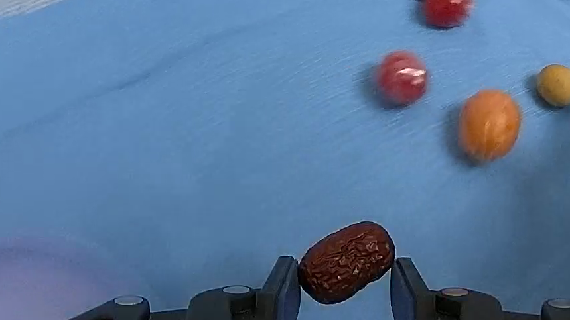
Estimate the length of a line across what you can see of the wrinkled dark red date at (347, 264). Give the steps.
True size ≈ 2.0 cm
Edges: (328, 235), (363, 288)
Apparent size = √((363 - 328)² + (288 - 235)²) = 64 px
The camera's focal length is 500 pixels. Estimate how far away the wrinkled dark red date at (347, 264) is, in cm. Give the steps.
Distance = focal length × true size / apparent size = 500 × 2.0 / 64 = 15.6 cm
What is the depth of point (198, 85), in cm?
29.0
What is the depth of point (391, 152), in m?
0.27
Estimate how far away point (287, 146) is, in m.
0.27
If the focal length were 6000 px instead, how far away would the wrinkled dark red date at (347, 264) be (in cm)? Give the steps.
Distance = focal length × true size / apparent size = 6000 × 2.0 / 64 = 187.5 cm
